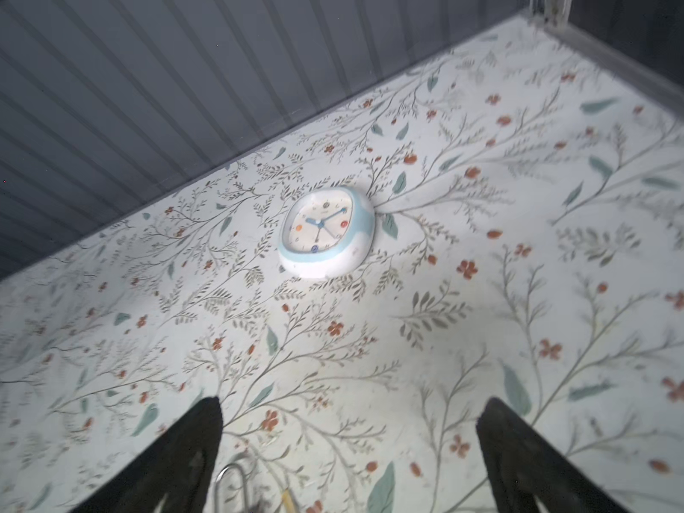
Q: How much farther than the alarm clock at pixel (326, 231) is the spot at (37, 347) from the camera? Round it. Use a full sentence.
A: With the alarm clock at pixel (326, 231) set to zero depth, the spot at (37, 347) sits at 16 centimetres.
Q: The spot at (657, 437) or the spot at (541, 148), which one's closer? Use a full sentence.
A: Of the spot at (541, 148) and the spot at (657, 437), the one in front from the camera's view is the spot at (657, 437).
Q: What's the spatial distance between the alarm clock at pixel (326, 231) and the steel shackle at pixel (230, 475)? Round it. Use a full sentence.
A: The distance separating the alarm clock at pixel (326, 231) and the steel shackle at pixel (230, 475) is roughly 21 centimetres.
Q: What's the depth to the steel shackle at pixel (230, 475)? Round it. Use a full sentence.
A: By my estimate, the steel shackle at pixel (230, 475) is 24 centimetres from the camera.
Q: Tell me how far it is between the spot at (657, 437) and the spot at (37, 347). Round it. Use a full sentence.
A: Between the spot at (657, 437) and the spot at (37, 347), the distance is 70 centimetres.
